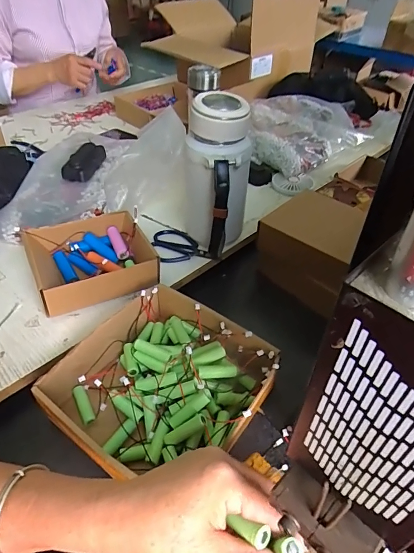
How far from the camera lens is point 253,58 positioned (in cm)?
101.5

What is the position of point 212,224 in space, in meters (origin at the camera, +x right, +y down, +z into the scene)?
(0.009, -0.079, 0.576)

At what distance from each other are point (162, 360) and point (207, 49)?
3.646 feet

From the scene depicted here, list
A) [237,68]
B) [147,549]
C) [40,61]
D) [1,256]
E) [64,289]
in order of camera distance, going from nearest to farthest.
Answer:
[147,549], [64,289], [1,256], [237,68], [40,61]

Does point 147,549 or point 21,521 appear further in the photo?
point 21,521

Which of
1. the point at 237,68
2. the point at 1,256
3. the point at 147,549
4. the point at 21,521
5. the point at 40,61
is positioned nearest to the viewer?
the point at 147,549

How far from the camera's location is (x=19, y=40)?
1056 millimetres

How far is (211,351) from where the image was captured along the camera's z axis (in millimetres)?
458

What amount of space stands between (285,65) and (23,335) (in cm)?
107.7

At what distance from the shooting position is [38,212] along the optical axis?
63.3cm

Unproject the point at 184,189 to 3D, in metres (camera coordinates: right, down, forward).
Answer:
(-0.041, -0.156, 0.677)

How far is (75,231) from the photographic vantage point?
0.59m

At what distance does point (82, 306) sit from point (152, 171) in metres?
0.26

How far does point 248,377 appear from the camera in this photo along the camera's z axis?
0.45 metres

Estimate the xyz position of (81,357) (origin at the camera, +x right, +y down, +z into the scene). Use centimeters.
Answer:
(-15.1, 9.7, 45.1)

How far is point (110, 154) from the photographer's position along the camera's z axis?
0.77 metres

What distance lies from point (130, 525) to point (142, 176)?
0.52 metres

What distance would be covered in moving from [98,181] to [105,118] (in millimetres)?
469

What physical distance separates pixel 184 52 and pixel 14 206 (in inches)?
33.27

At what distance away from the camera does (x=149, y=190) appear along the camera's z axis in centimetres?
67.4

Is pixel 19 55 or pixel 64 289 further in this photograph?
pixel 19 55

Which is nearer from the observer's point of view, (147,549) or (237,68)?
(147,549)

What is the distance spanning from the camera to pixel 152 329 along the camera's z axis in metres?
0.53
